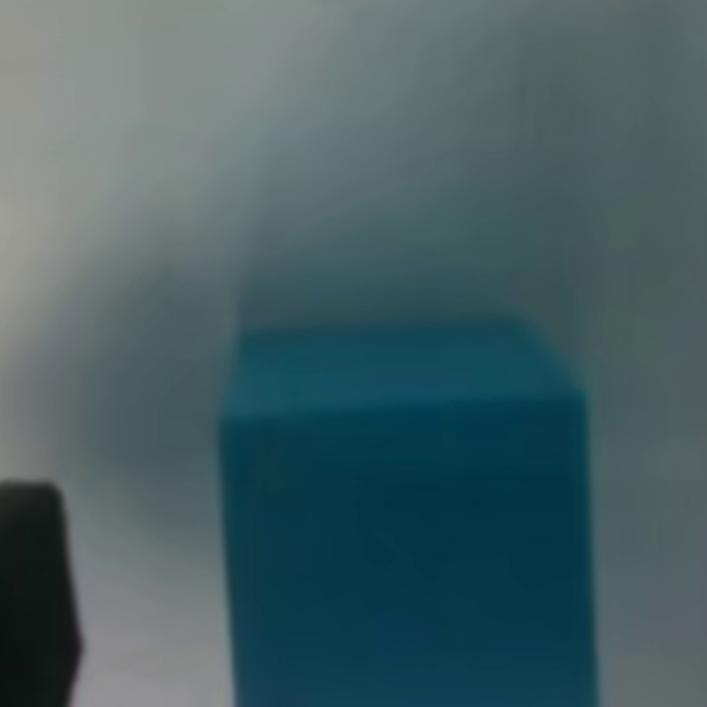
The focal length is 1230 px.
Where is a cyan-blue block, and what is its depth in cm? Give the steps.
Position in the image: (403, 465)
Endpoints: (225, 527), (586, 512)
Size in the image = √((586 - 225)² + (527 - 512)²) = 361 px
Physical size ≈ 3.7 cm
Distance = focal length × physical size / size in the image = 1230 × 3.7 / 361 = 12.6 cm
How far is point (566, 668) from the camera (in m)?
0.129
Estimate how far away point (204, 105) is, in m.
0.149
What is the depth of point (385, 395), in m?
0.129
